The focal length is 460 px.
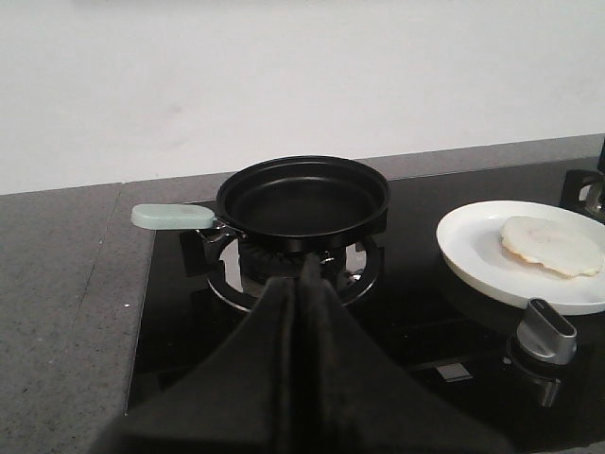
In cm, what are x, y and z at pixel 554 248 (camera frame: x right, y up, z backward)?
(25.9, -4.4, -48.2)

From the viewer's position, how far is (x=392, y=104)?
71.6 cm

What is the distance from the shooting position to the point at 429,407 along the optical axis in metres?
0.065

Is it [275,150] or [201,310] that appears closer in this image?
[201,310]

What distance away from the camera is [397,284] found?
0.453 m

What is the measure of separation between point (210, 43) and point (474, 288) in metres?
0.447

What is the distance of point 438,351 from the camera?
1.227ft

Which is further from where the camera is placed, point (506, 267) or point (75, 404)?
point (506, 267)

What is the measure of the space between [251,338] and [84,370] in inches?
13.65

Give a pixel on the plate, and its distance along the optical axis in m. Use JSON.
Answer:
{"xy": [474, 252], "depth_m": 0.484}

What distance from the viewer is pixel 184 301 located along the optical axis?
17.35 inches

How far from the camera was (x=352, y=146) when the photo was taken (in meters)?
0.737

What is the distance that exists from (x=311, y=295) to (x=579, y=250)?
467mm

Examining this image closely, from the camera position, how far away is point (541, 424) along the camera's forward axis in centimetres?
31.4

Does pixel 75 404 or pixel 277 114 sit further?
pixel 277 114

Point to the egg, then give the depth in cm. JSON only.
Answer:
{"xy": [552, 246], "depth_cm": 48.5}

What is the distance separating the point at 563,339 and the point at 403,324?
121mm

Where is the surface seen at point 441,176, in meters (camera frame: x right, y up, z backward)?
(0.200, 0.043, -0.671)

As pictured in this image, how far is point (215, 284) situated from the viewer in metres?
0.443
